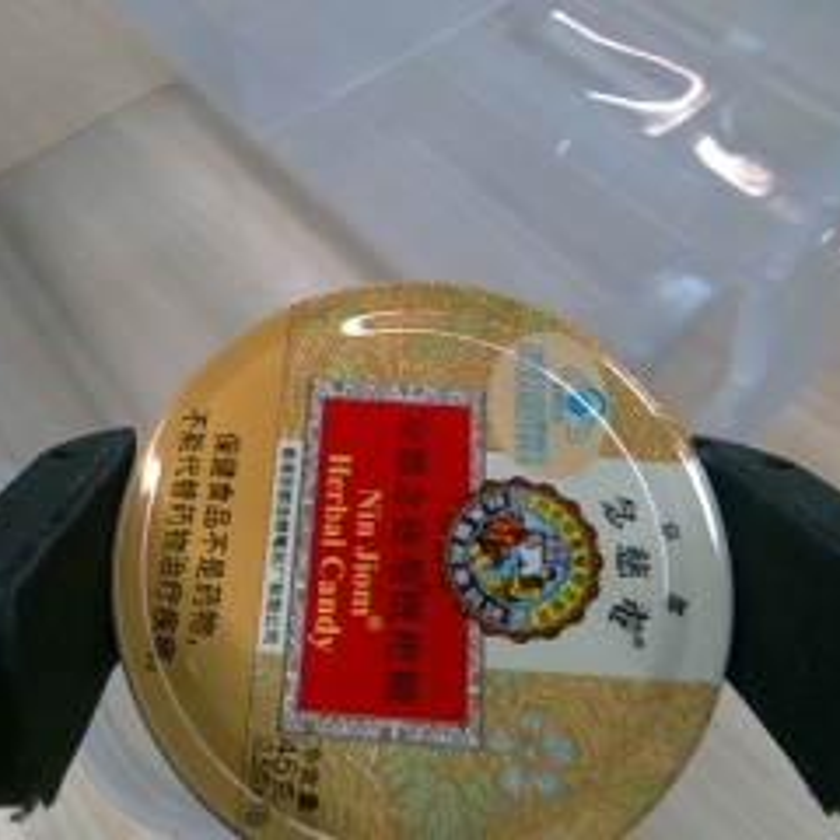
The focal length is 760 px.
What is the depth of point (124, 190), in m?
0.348
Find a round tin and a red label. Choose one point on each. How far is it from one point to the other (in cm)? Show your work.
Round tin: at (421, 565), depth ≈ 8.1 cm
Red label: at (379, 617), depth ≈ 7.9 cm
Offset across the image ≈ 0.7 cm
Depth offset = 8.1 − 7.9 = 0.2 cm
Straight-line distance = √(offset across the image² + depth offset²) = √(0.7² + 0.2²) = 0.7 cm
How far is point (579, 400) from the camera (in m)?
0.087
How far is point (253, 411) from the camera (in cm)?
8.6
